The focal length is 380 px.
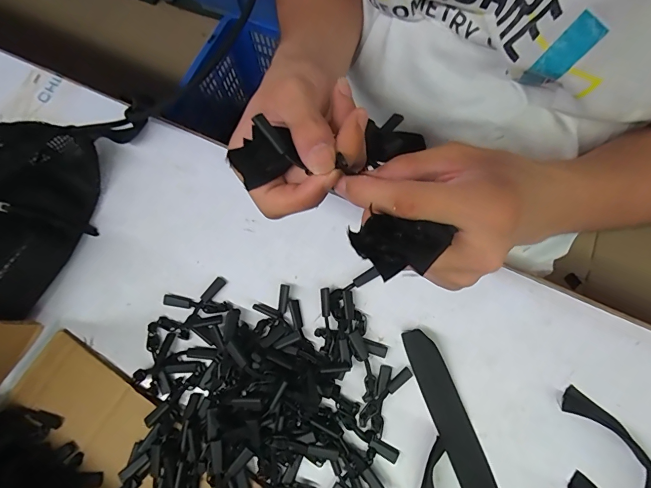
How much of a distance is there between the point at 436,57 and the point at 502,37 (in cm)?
6.1

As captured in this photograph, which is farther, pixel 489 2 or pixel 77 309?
pixel 77 309

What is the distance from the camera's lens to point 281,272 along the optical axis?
0.34 meters

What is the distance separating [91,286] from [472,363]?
334mm

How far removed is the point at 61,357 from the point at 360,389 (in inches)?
9.84

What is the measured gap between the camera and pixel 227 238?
1.133 ft

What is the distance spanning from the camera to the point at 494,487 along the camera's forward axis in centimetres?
28.4

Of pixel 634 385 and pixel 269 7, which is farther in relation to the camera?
pixel 269 7

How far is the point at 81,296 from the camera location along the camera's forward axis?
338 millimetres

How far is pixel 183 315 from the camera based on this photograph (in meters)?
0.33

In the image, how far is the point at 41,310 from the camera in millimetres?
333

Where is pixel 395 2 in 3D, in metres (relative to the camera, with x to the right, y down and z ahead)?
(0.055, -0.189, 0.299)

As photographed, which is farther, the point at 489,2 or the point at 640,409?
the point at 640,409

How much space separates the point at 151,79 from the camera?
1722mm

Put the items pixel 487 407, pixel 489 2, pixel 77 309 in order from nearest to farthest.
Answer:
pixel 489 2 → pixel 487 407 → pixel 77 309

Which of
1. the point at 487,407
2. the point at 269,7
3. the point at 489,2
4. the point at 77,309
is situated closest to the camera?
the point at 489,2

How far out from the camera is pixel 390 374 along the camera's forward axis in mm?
309

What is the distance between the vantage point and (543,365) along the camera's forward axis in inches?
12.11

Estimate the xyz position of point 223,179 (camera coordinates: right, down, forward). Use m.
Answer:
(-0.095, -0.060, 0.359)

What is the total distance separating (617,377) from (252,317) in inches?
11.85

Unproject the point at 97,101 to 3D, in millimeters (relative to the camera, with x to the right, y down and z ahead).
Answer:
(-234, -146, 392)

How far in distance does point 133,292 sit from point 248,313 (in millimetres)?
105

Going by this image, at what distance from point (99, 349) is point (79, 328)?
2.7 cm
